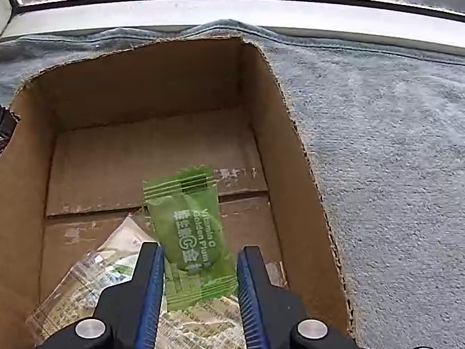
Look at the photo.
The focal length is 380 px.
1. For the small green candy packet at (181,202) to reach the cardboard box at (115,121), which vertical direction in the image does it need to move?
up
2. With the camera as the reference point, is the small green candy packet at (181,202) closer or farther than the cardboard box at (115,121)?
closer
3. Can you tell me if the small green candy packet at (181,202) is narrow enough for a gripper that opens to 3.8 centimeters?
Yes
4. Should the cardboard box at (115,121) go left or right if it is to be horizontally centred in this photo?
right
